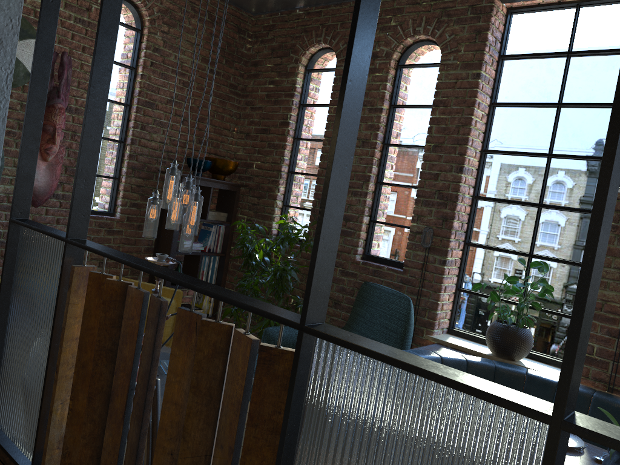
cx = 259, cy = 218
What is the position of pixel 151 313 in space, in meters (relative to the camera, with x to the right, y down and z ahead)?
(-0.22, 0.19, 1.06)

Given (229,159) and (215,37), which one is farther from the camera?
(229,159)

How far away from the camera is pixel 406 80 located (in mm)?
4202

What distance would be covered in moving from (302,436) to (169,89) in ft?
13.7

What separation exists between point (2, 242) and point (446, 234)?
10.3 ft

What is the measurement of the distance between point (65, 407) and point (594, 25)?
3.85 meters

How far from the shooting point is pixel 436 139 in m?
3.84

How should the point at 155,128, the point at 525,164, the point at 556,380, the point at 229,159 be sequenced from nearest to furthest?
1. the point at 556,380
2. the point at 525,164
3. the point at 155,128
4. the point at 229,159

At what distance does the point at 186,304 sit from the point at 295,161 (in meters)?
1.65

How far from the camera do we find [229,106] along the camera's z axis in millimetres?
5160

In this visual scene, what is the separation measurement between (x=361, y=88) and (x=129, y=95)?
13.0 feet

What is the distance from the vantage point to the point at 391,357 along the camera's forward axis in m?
0.69

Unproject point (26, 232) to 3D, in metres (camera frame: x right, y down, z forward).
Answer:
(-0.65, 0.04, 1.49)

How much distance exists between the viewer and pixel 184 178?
14.6 feet

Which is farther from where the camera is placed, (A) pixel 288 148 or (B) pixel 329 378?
(A) pixel 288 148

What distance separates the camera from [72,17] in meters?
3.91

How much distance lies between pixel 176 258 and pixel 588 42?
142 inches

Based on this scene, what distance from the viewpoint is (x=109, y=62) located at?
128 cm

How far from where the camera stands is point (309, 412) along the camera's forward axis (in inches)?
31.7

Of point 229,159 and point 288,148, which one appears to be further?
point 229,159

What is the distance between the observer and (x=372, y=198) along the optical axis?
4.26 metres

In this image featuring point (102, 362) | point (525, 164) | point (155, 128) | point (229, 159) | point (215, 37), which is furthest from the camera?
point (229, 159)

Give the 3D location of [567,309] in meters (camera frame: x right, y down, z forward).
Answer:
(2.00, 0.59, 3.46)
